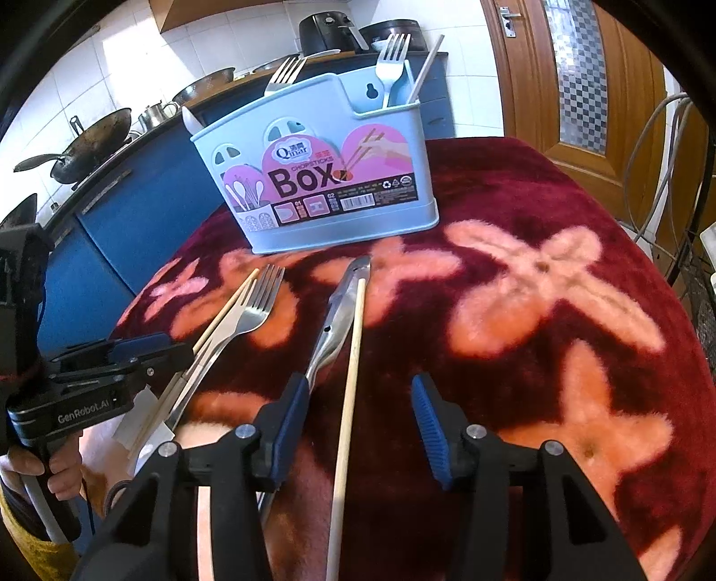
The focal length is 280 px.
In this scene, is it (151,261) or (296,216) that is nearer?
(296,216)

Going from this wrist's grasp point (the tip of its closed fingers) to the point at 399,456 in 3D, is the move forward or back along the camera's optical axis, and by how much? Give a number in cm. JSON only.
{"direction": "back", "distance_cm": 2.8}

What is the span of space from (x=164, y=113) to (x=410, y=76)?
101.6 centimetres

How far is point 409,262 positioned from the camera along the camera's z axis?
18.6 cm

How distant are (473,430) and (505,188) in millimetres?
259

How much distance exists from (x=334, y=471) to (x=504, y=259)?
6.45 inches

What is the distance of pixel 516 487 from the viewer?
7.9 centimetres

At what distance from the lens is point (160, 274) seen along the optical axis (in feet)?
1.01

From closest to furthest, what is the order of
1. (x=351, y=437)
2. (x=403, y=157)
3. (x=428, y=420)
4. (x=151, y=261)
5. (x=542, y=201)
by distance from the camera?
(x=428, y=420) < (x=351, y=437) < (x=403, y=157) < (x=542, y=201) < (x=151, y=261)

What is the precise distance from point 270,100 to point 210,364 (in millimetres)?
188

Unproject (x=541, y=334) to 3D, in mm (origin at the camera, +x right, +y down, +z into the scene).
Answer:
(93, 12, 118)

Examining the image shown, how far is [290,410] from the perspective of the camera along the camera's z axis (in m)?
0.09

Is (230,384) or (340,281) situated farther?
(340,281)

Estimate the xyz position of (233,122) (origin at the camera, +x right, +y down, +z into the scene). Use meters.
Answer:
(-0.096, -0.145, 0.158)

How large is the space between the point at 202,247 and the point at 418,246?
28.7 cm

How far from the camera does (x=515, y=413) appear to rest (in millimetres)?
98

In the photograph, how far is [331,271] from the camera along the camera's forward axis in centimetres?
20.1

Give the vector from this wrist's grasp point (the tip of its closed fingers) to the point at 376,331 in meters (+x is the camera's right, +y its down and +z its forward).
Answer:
(0.008, -0.025, 0.021)

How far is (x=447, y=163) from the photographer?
0.31m

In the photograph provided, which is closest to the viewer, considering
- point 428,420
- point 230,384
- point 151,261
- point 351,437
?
point 428,420

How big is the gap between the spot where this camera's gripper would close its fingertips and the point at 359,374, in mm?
7

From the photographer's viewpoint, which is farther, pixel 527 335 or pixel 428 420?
pixel 527 335

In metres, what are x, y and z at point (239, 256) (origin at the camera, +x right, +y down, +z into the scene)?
(-0.126, -0.057, 0.266)

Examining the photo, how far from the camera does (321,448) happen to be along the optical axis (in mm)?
113

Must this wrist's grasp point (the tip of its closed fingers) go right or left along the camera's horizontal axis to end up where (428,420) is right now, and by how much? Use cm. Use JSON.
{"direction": "right", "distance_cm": 2.3}

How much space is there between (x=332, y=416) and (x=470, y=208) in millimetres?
209

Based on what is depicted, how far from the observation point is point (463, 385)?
0.12 metres
